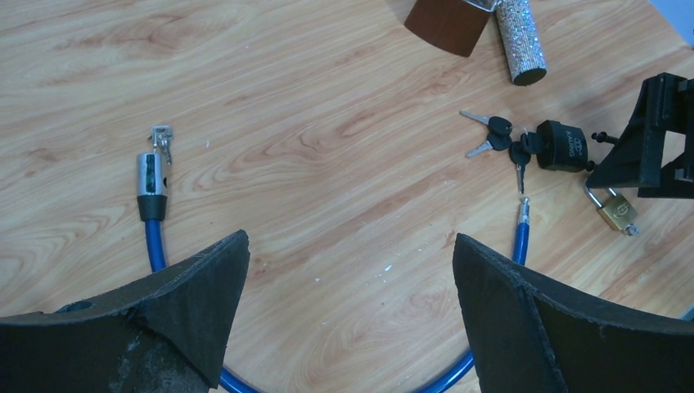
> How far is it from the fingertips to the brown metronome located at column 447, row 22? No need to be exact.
~36 cm
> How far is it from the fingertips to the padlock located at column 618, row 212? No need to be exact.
~40 cm
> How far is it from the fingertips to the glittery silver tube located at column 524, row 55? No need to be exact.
~39 cm
